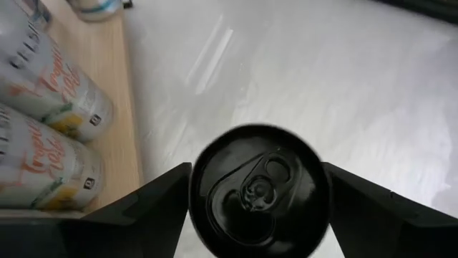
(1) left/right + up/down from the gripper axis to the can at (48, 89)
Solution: left by 4.8 in and up by 1.2 in
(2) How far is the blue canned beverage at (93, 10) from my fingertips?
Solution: roughly 10.1 in
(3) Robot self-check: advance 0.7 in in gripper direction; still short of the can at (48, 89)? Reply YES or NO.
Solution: YES
